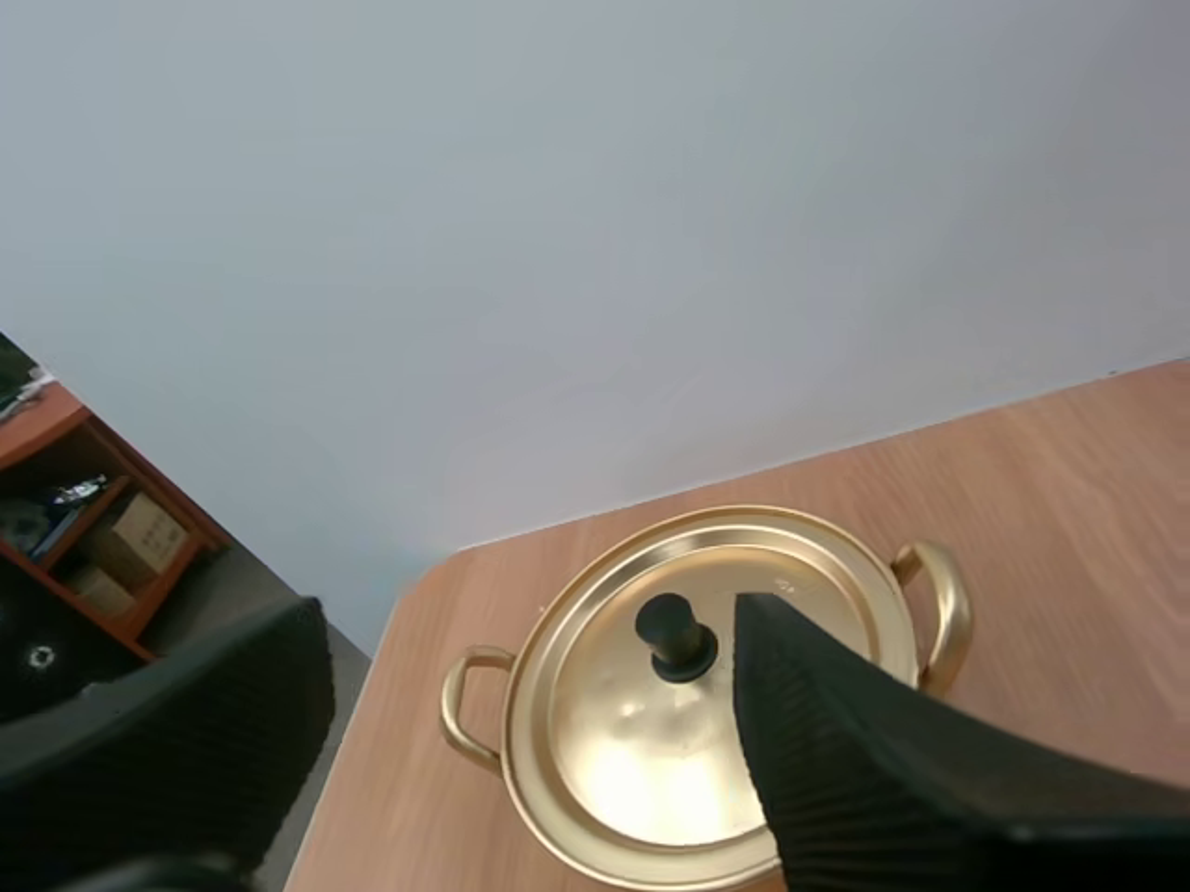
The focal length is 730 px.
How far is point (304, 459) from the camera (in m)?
0.493
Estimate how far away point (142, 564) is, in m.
2.006
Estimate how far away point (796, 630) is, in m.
0.101
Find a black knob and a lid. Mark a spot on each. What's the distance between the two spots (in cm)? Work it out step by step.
Black knob: at (677, 632), depth: about 26.7 cm
Lid: at (614, 725), depth: about 28.0 cm
Difference across the image: about 4.6 cm
Depth difference = 28.0 - 26.7 = 1.3 cm
Straight-line distance = sqrt(difference across the image^2 + depth difference^2) = sqrt(4.6^2 + 1.3^2) = 4.8 cm
